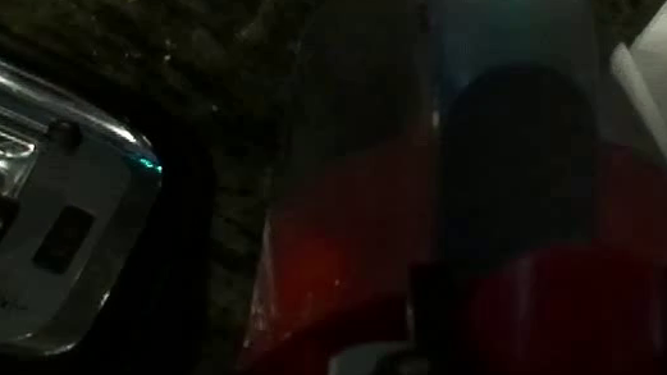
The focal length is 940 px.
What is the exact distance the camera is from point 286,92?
1.440 feet

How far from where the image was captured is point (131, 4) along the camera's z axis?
1.368 ft

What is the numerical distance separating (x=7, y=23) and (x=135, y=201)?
0.352ft

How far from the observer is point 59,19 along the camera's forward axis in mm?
423

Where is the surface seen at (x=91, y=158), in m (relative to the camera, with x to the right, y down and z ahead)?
(-0.099, -0.012, 0.389)

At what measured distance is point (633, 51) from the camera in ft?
1.371

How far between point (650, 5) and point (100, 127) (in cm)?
24.2

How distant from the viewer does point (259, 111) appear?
0.445m

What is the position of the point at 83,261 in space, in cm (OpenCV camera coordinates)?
(-9.2, 2.8, 35.1)

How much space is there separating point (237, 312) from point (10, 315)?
0.207m

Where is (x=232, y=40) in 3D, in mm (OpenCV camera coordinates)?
(-45, -65, 425)

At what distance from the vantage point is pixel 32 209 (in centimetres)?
35.8

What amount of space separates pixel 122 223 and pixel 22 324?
0.066 meters

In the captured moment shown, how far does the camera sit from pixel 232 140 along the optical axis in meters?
0.455

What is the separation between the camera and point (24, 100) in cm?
38.9

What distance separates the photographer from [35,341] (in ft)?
1.043

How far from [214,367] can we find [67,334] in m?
0.226
